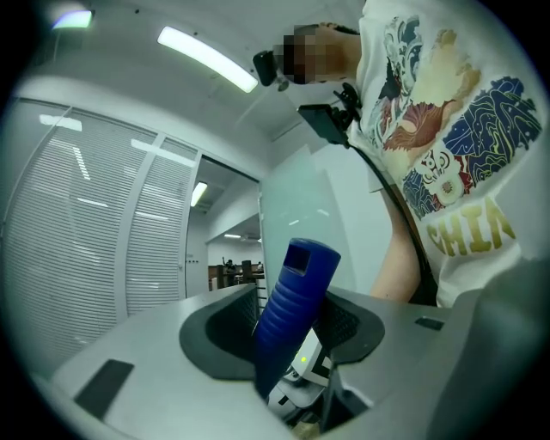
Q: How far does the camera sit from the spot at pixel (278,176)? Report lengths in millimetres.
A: 1731 mm
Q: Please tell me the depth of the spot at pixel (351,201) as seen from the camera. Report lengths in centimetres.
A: 124.3 cm
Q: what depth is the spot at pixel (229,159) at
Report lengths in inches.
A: 61.7 in
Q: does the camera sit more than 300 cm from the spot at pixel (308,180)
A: no
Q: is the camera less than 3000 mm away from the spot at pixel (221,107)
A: yes
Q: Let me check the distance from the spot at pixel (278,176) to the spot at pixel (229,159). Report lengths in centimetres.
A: 68.9 cm
